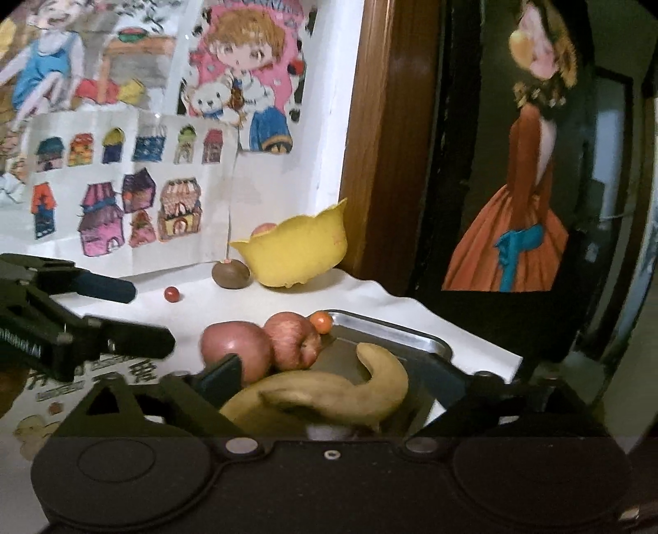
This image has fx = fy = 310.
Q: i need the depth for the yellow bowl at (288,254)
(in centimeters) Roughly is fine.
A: Approx. 46 cm.
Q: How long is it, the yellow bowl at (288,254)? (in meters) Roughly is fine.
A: Approx. 0.17 m.
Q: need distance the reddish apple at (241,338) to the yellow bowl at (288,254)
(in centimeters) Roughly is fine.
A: Approx. 21 cm.
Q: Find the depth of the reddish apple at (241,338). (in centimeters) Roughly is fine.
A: Approx. 27 cm.
